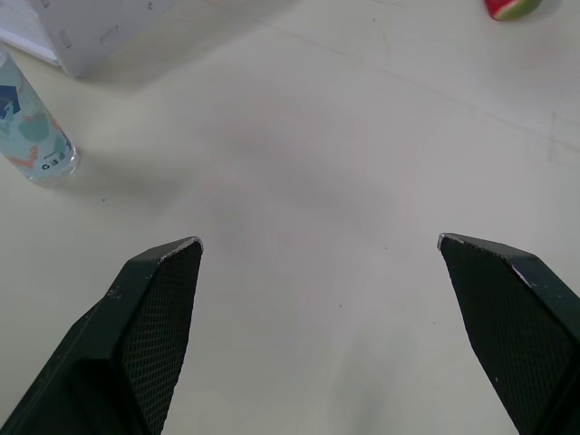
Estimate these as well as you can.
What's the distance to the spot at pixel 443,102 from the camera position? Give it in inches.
10.2 in.
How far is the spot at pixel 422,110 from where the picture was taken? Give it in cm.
25.3 cm.
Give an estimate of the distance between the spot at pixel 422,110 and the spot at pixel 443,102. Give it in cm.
1.9 cm.
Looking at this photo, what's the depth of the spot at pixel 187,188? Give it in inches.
8.1 in.
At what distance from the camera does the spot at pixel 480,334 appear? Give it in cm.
8.2 cm.
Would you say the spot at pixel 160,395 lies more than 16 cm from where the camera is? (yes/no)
No.
